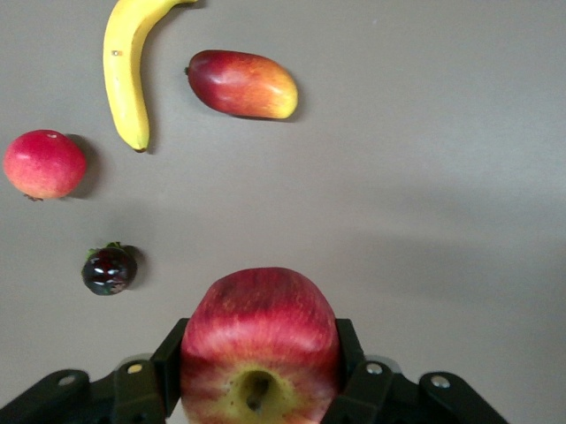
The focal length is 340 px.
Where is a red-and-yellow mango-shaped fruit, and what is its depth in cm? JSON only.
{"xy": [243, 84], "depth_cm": 34.6}
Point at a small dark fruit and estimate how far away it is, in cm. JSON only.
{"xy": [110, 268], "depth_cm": 40.7}
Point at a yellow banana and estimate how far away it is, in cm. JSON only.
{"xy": [124, 71], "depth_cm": 37.3}
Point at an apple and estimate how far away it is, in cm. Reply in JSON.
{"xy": [260, 339], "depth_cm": 12.2}
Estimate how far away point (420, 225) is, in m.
0.410
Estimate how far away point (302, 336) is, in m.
0.125
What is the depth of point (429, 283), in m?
0.422
